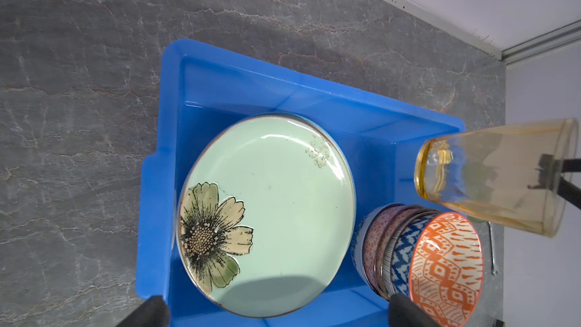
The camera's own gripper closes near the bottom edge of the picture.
Query: Estimate the camera's range to the cream plate near column 267, row 203. In cm, please. Round it.
Result: The distance from the camera to the cream plate near column 267, row 203 is 25 cm.
